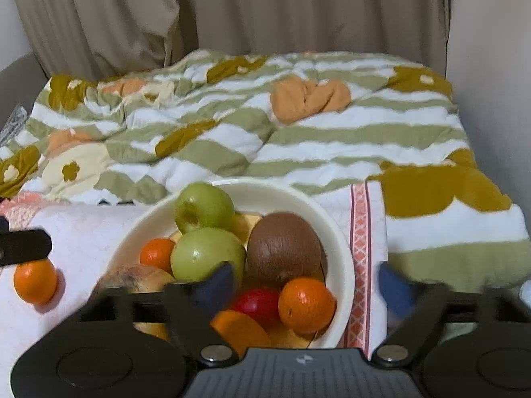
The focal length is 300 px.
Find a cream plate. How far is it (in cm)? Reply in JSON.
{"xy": [253, 195], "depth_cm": 26.4}
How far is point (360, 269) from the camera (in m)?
0.22
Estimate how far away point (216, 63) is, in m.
1.07
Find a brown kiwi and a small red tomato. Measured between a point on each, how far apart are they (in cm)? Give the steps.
Brown kiwi: at (284, 248), depth ≈ 19.9 cm
Small red tomato: at (260, 302), depth ≈ 18.4 cm
Offset across the image ≈ 3.7 cm
Depth offset = 19.9 - 18.4 = 1.5 cm
Straight-line distance = √(offset across the image² + depth offset²) = √(3.7² + 1.5²) = 4.0 cm
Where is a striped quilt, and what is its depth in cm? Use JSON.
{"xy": [315, 123], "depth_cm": 73.2}
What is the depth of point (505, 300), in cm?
7.2
